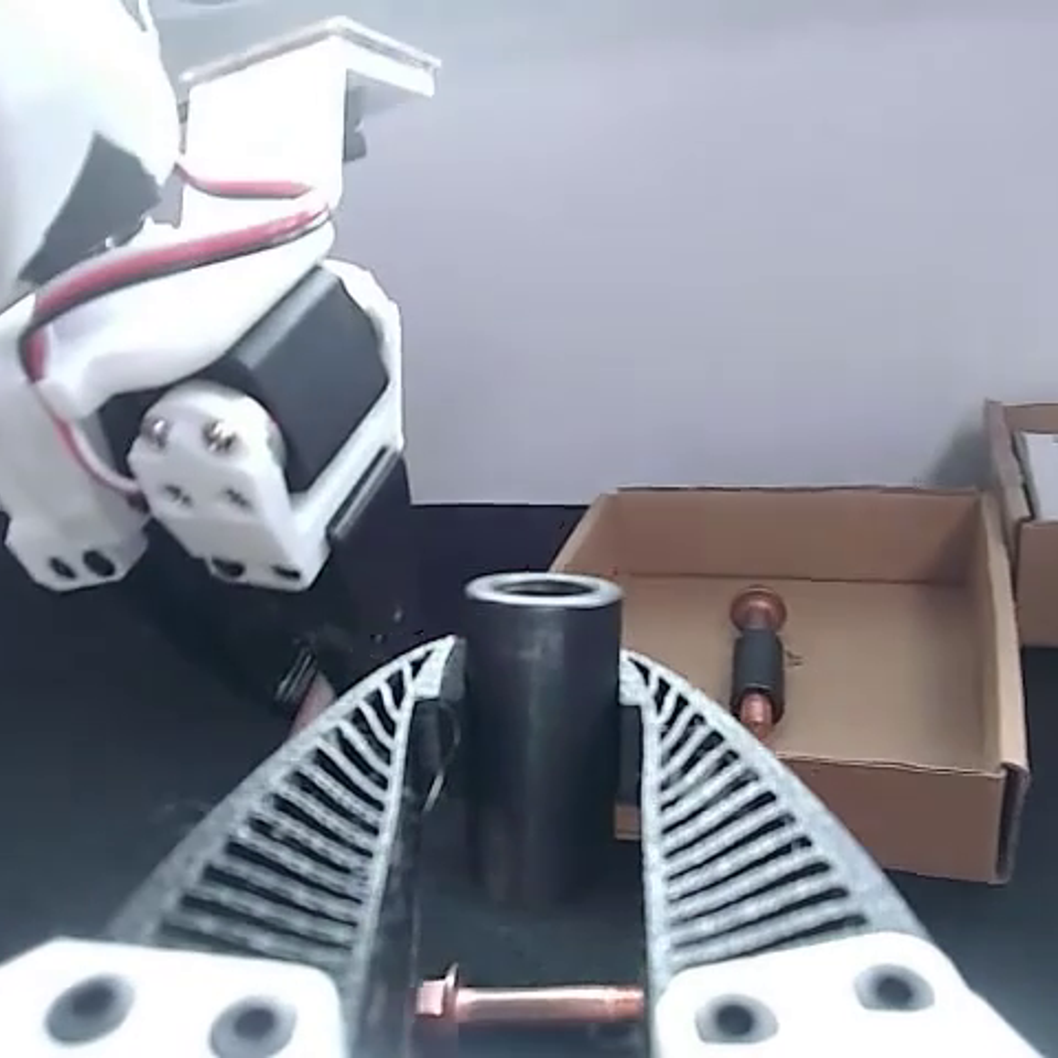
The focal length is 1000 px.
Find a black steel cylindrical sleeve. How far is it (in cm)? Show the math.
Location: (545, 748)
Edges: (463, 739), (618, 739)
Apparent size = 618 - 463 = 155 px
True size ≈ 1.9 cm
Depth = focal length × true size / apparent size = 1000 × 1.9 / 155 = 12.3 cm
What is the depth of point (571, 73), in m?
0.429
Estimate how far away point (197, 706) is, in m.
0.429
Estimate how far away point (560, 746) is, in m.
0.119
